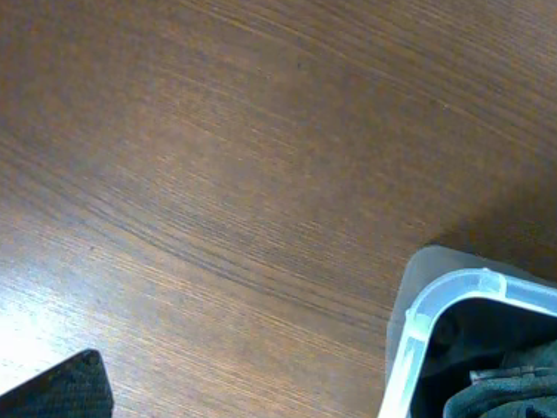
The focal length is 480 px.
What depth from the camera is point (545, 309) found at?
18.5cm

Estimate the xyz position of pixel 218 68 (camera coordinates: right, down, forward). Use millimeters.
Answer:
(-38, -93, 326)

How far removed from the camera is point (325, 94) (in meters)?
0.318

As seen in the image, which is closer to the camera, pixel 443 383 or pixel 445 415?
pixel 445 415

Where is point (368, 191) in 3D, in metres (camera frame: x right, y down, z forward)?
(0.062, -0.012, 0.324)

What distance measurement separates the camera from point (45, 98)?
1.136 feet

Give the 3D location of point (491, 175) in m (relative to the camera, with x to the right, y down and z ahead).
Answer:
(0.144, -0.023, 0.310)

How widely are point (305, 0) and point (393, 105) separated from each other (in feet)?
0.291

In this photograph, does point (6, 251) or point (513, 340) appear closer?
point (513, 340)

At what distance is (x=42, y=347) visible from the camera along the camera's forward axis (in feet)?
1.239

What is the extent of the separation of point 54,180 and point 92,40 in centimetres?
9.8

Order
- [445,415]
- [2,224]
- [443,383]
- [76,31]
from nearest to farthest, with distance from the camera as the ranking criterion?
[445,415], [443,383], [76,31], [2,224]

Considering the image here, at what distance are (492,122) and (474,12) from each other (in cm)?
7.2

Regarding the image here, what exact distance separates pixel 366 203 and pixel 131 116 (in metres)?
0.170

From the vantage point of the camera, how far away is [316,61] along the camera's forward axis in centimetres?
31.6

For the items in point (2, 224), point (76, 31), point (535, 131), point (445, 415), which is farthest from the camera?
point (2, 224)

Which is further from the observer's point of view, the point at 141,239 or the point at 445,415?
the point at 141,239

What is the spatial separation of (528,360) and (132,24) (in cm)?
31.1

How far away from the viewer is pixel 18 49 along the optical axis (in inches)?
13.53

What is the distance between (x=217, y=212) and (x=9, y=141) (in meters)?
0.149

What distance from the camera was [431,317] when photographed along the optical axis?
194 mm

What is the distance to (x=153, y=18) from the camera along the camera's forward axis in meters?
0.327

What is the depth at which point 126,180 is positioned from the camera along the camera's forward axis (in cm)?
34.7
